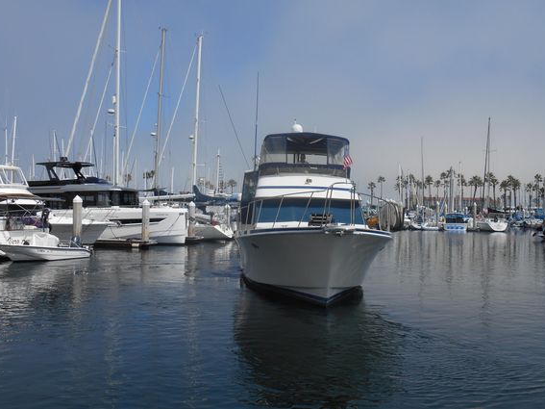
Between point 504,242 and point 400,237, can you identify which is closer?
point 504,242

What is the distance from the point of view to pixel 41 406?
8.27 meters

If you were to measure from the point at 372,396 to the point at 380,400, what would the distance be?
20 cm

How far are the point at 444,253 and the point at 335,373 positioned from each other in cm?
3193

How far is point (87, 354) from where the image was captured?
1100cm

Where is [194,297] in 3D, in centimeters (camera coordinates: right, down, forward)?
(-263, 315, 1802)

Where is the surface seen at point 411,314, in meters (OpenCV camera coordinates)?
(4.11, 3.23, 15.64)

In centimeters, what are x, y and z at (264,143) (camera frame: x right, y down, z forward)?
(-28, -219, 1925)

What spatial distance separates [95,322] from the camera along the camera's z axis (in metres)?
13.9

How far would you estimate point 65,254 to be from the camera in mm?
28372

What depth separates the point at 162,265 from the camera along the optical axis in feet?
91.2

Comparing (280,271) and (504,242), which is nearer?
(280,271)

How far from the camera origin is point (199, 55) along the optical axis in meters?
48.2

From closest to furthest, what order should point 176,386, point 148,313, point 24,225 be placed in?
point 176,386
point 148,313
point 24,225

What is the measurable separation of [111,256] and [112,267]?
18.1ft

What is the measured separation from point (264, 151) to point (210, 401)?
11.8 meters

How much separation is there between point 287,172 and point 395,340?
25.0ft

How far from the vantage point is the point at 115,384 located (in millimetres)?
9257

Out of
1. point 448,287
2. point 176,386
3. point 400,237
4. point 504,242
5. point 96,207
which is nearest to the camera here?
point 176,386

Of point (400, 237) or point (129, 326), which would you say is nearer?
point (129, 326)

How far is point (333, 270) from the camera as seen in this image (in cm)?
1443

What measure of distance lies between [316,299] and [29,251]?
1753 centimetres

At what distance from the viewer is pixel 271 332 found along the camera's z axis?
1308 centimetres
